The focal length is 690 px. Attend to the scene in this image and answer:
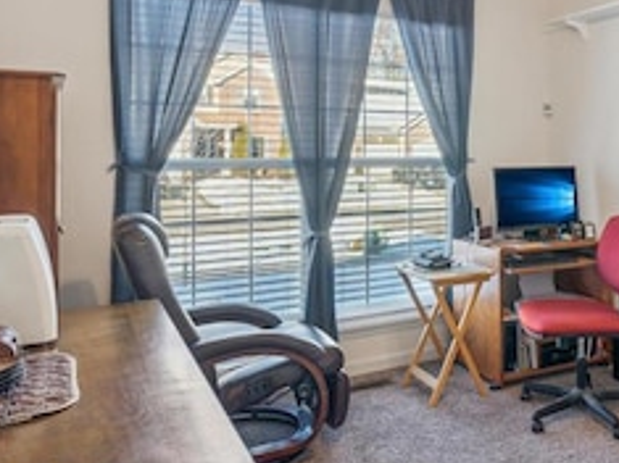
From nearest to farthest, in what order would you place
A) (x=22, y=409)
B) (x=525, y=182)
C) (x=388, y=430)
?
1. (x=22, y=409)
2. (x=388, y=430)
3. (x=525, y=182)

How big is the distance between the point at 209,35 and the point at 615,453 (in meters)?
2.76

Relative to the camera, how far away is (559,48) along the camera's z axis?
14.1 ft

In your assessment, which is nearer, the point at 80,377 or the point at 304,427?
the point at 80,377

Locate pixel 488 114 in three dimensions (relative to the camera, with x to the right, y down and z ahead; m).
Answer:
(1.15, -0.75, 4.30)

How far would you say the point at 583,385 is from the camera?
11.0ft

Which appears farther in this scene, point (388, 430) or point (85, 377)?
point (388, 430)

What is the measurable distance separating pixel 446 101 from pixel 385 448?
2.01 meters

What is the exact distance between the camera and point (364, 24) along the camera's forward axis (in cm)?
389

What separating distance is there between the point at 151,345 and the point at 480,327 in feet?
6.94

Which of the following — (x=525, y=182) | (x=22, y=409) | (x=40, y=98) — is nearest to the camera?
(x=22, y=409)

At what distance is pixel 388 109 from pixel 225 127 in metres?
0.93

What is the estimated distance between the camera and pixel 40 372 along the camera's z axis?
2.10 meters

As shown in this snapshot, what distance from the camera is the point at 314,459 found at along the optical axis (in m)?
3.18

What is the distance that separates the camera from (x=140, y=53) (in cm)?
363

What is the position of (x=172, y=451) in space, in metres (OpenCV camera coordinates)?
(-0.22, 0.40, 1.52)

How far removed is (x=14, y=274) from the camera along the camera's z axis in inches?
91.9

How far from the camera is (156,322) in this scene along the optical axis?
8.74ft

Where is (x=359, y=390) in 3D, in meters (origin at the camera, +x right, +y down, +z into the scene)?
(0.32, 0.84, 3.98)

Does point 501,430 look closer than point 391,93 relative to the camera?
Yes

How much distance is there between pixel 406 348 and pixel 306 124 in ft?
4.74

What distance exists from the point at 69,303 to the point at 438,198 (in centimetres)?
199

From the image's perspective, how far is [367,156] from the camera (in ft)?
13.6
